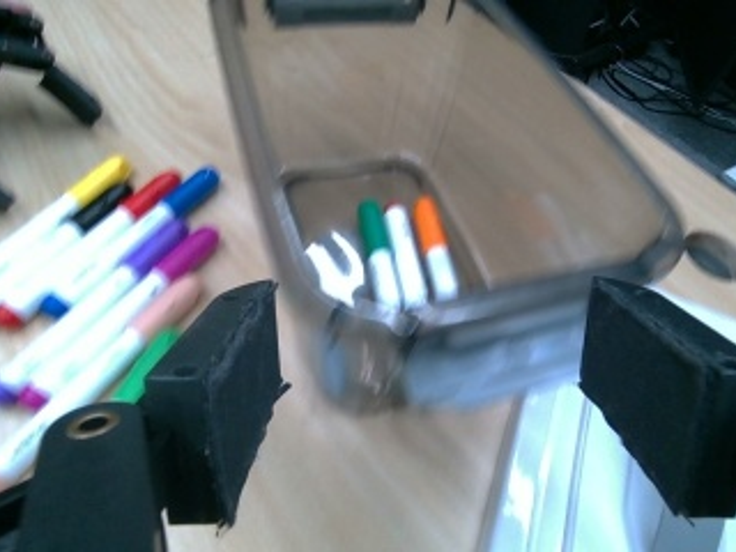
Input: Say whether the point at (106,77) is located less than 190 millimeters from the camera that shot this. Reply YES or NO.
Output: NO
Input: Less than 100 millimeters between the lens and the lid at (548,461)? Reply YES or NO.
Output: NO
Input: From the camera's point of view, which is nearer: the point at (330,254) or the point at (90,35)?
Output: The point at (330,254)
